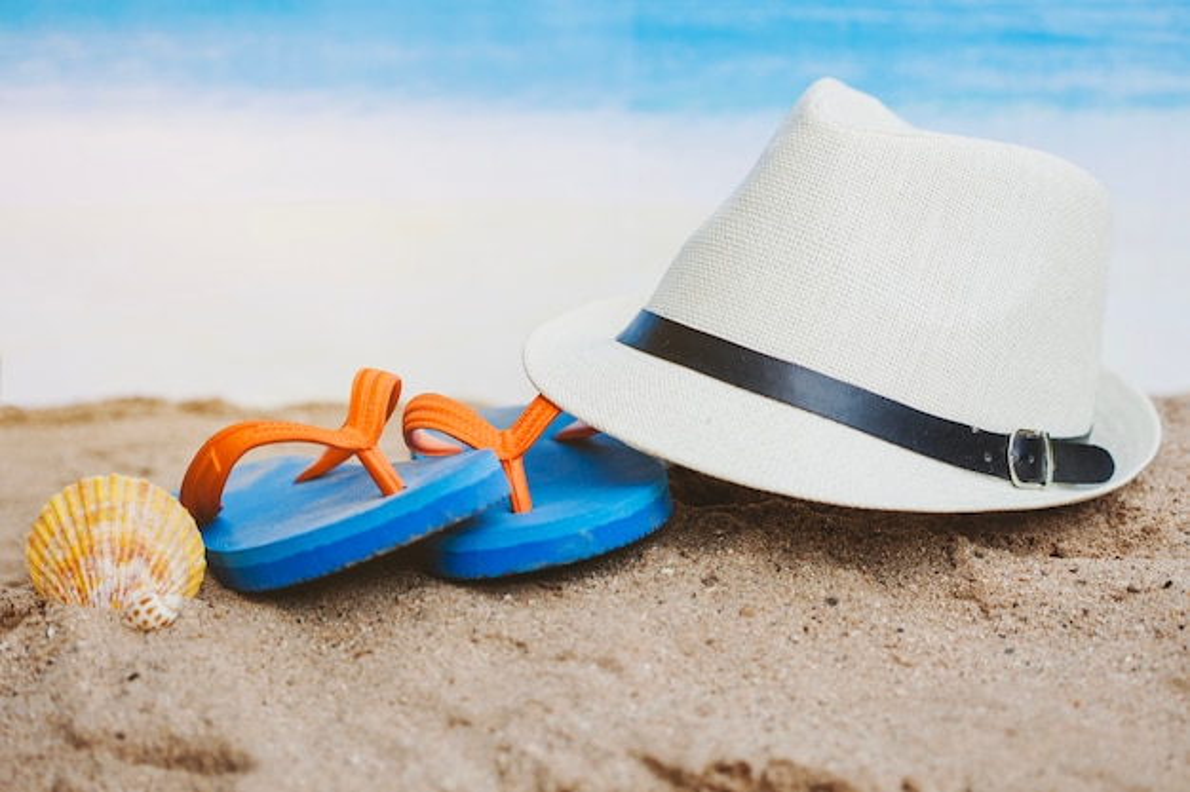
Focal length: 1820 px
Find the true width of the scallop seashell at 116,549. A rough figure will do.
7 cm
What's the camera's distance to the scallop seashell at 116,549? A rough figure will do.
72 cm
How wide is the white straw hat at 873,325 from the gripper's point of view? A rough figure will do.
25 cm
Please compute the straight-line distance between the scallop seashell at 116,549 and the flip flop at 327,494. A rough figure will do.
11 cm
